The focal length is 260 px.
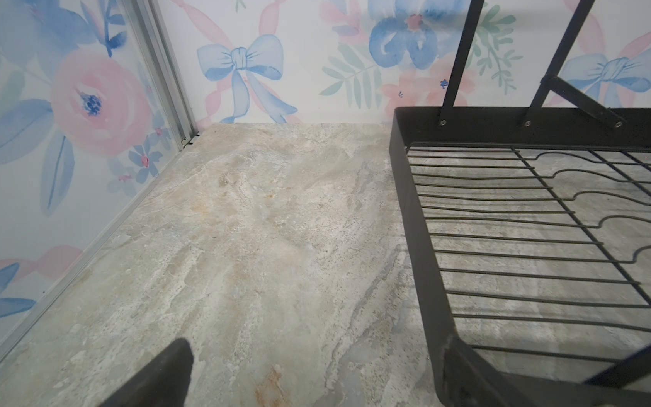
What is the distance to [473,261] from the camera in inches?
9.19

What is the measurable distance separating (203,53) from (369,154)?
1.016ft

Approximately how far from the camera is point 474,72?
411 mm

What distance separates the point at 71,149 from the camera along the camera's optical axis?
291 mm

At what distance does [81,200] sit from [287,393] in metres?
0.33

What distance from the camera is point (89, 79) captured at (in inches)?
12.18

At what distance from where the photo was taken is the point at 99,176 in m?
0.33

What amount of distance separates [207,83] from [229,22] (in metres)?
0.10

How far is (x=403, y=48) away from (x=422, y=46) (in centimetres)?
2.9

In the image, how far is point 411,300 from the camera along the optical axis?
0.678 feet

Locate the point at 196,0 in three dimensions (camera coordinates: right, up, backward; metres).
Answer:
(-0.191, 0.280, -0.375)

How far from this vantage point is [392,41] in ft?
1.29

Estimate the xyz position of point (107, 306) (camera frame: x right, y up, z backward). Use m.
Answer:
(-0.178, -0.079, -0.207)

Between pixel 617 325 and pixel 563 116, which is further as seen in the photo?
pixel 563 116

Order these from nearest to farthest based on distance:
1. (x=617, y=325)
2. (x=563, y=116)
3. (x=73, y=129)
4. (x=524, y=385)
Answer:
(x=524, y=385) < (x=617, y=325) < (x=73, y=129) < (x=563, y=116)

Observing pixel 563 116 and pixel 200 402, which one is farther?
pixel 563 116

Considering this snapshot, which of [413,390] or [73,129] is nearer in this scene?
[413,390]

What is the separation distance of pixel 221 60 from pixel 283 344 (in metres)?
0.42

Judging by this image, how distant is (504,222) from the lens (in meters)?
0.27

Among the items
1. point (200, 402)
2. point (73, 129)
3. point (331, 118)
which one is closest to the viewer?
point (200, 402)

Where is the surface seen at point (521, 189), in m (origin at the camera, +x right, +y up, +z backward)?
(0.223, 0.014, -0.303)

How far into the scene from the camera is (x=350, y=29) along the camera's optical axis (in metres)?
0.39

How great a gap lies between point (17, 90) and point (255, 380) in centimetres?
33.7
